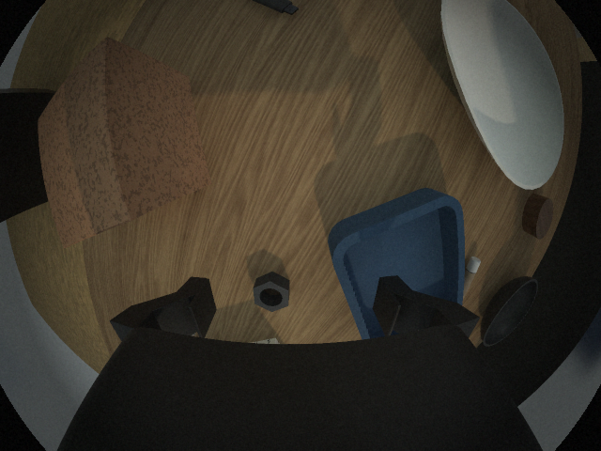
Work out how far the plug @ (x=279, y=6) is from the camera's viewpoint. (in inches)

Seen from the camera, the plug @ (x=279, y=6) lies at a depth of 3.3 inches.

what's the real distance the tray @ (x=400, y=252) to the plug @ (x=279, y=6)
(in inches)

Measured in 3D, the distance from the tray @ (x=400, y=252) to the plug @ (x=279, y=6) is 7.7 inches.

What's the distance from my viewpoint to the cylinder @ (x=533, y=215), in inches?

In camera coordinates, the cylinder @ (x=533, y=215) has a depth of 4.7 inches.

